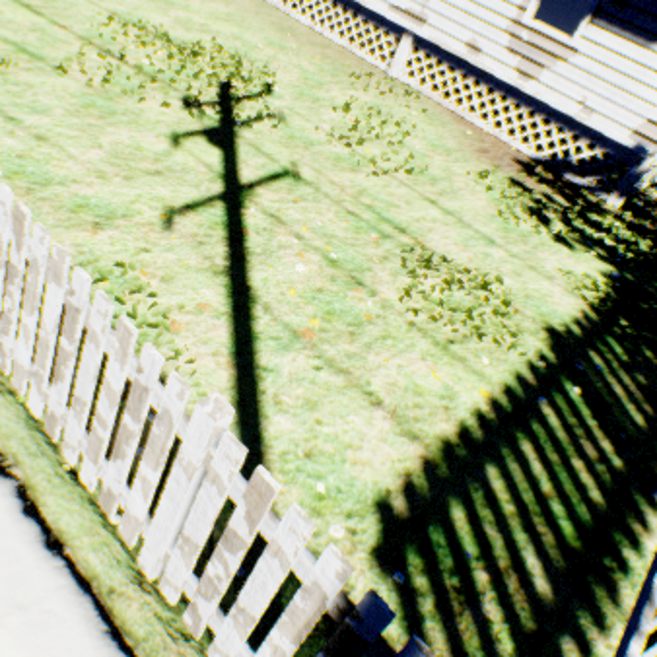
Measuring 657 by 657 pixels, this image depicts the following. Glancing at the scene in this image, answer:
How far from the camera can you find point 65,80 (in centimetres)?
719

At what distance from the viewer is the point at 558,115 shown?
11.1m

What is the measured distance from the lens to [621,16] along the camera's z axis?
989cm

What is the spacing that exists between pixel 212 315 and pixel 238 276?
2.10ft

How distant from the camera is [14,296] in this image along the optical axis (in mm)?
3442

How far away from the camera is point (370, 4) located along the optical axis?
12194 mm

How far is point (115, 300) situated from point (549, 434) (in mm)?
3775

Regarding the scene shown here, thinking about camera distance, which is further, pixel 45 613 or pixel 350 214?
pixel 350 214

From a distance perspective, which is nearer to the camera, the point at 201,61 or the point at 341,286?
the point at 341,286

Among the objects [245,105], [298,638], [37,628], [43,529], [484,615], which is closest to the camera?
[298,638]

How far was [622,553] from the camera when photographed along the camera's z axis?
4.91m

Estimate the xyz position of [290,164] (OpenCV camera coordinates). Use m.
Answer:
(-0.50, -2.14, 7.73)

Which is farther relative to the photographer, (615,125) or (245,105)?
(615,125)

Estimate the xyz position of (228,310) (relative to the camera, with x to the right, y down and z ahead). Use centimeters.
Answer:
(-86, -19, 520)

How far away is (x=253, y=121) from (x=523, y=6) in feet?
19.0

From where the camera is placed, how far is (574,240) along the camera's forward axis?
9249 millimetres

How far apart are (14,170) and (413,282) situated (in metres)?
4.09

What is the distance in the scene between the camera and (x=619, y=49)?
1008 centimetres

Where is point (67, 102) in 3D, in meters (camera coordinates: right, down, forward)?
(-3.09, -2.68, 6.81)

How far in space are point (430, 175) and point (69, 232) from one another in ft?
18.6

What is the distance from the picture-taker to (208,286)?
17.5ft

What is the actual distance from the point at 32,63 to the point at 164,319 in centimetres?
479

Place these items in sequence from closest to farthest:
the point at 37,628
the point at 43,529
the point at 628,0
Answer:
the point at 37,628 < the point at 43,529 < the point at 628,0
